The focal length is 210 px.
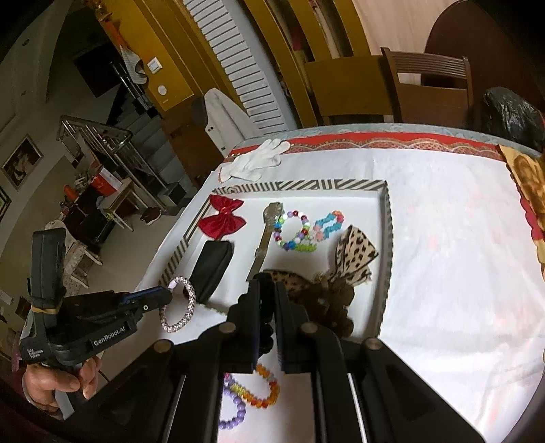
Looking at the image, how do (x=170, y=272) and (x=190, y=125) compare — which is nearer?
(x=170, y=272)

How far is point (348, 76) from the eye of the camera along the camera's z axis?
61.5 centimetres

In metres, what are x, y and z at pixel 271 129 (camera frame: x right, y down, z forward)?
(0.046, -0.569, 1.048)

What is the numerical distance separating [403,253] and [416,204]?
0.299 feet

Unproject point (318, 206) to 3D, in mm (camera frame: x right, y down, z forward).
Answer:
(89, -42, 322)

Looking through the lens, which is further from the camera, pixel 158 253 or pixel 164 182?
pixel 164 182

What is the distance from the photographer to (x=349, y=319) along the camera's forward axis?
18.6cm

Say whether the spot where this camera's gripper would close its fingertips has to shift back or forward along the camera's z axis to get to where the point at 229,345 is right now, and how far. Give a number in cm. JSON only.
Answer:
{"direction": "back", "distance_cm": 5.7}

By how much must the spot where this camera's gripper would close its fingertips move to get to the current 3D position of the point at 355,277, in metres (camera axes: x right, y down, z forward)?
(0.105, 0.016, 0.093)

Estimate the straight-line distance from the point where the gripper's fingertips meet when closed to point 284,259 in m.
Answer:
0.164

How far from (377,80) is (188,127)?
3.075 feet

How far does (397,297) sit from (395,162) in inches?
10.10

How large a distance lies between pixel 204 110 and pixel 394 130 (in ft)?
2.785

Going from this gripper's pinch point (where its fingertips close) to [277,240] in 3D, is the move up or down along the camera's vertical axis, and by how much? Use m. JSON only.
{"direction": "up", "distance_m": 0.025}

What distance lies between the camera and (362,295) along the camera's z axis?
21.5cm

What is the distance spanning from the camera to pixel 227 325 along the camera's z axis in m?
0.079

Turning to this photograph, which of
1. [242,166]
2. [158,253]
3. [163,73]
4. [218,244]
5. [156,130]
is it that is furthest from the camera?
[156,130]

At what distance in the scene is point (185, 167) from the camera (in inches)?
43.62

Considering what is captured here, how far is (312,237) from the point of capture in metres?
0.283

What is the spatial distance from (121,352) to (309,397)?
0.364 m

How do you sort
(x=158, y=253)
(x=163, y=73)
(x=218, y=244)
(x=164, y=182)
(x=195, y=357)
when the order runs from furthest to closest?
1. (x=164, y=182)
2. (x=163, y=73)
3. (x=158, y=253)
4. (x=218, y=244)
5. (x=195, y=357)

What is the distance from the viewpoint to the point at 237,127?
0.899 meters

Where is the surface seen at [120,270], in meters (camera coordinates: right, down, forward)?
(-1.632, 0.423, 1.946)

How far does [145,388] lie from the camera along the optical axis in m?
0.044

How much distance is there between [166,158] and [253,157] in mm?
2348

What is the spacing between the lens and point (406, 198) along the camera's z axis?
265mm

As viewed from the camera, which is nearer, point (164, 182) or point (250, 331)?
point (250, 331)
